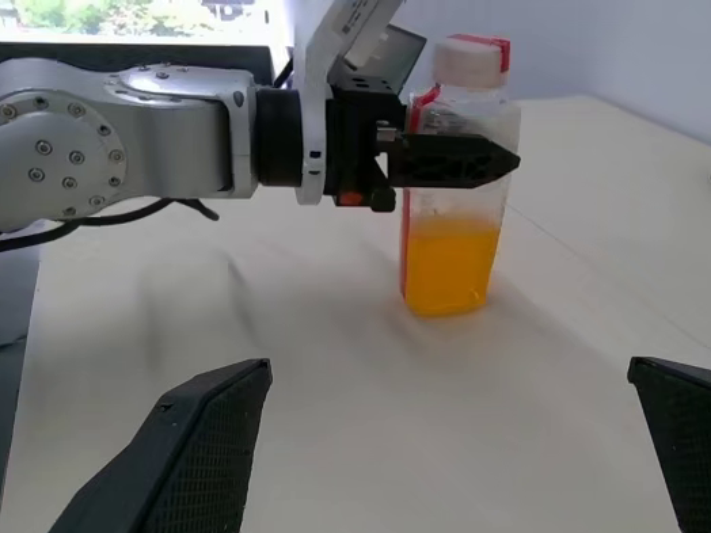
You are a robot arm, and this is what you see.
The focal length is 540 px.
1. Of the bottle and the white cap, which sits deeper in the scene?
the bottle
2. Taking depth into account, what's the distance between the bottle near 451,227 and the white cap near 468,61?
9 centimetres
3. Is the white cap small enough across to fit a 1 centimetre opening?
nope
